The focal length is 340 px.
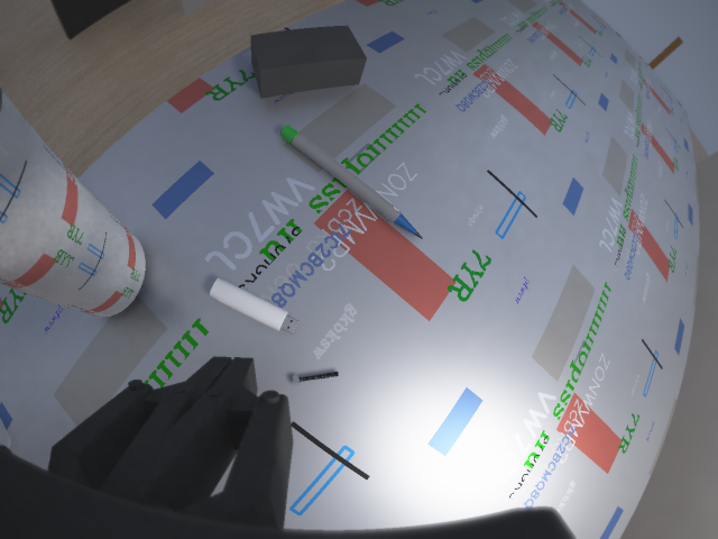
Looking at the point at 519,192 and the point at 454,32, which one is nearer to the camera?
the point at 519,192

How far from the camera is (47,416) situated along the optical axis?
0.13 meters

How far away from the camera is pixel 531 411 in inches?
7.45

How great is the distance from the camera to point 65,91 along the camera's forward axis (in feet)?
3.31

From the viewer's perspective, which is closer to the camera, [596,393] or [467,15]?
[596,393]

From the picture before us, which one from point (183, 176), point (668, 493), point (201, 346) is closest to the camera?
point (201, 346)

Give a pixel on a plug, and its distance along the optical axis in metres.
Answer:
(252,305), 0.165 metres

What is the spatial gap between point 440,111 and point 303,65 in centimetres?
11.1

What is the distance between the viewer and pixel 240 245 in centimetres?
18.0

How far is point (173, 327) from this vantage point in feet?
0.53

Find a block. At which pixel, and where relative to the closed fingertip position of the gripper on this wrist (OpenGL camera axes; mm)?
[305, 60], offset (8, 176, -83)

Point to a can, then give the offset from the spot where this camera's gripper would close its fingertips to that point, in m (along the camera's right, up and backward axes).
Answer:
(60,229), offset (-0.058, 0.051, 0.028)

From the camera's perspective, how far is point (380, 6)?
27.1 cm

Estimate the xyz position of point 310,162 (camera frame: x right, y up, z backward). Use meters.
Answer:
(-0.031, 0.067, -0.203)

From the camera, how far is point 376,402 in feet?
0.57

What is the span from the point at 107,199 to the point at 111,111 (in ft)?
4.50

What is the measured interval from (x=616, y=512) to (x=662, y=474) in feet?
0.66

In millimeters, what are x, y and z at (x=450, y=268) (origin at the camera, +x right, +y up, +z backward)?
(56, 0, -203)

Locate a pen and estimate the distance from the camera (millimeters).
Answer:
[348,179], 196 millimeters

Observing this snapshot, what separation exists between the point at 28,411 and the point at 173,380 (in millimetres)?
113

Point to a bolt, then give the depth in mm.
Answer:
(312,377), 167 mm

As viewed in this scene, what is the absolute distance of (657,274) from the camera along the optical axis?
25.7cm
